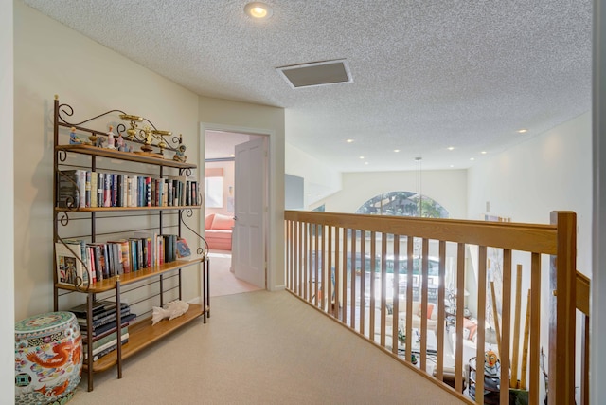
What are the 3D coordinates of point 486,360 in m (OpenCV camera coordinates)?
(2.04, 1.76, 3.21)

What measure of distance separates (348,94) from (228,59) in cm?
135

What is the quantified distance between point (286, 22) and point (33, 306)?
238cm

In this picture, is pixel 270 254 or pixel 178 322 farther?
pixel 270 254

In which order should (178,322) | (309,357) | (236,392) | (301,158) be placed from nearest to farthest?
(236,392), (309,357), (178,322), (301,158)

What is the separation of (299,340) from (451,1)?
8.39ft

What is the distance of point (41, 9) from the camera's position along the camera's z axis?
179 centimetres

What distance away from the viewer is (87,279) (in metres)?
1.82

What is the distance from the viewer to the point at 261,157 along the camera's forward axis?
3.71m

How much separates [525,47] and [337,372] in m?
2.67

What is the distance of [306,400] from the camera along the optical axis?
1.67 meters

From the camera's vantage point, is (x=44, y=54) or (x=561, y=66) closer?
(x=44, y=54)

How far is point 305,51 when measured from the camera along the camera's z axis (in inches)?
88.3

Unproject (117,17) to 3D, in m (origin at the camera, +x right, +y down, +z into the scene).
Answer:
(-1.18, -1.18, 1.84)

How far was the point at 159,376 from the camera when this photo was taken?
74.8 inches

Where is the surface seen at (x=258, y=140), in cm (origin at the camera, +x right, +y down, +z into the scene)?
(-58, -80, 378)

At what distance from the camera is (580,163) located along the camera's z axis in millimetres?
3389

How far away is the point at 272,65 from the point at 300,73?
0.27m

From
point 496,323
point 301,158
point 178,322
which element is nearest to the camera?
point 178,322

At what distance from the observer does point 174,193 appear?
8.55 feet

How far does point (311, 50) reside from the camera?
2227mm

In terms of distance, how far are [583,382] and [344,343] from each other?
57.3 inches

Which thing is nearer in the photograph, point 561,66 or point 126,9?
point 126,9
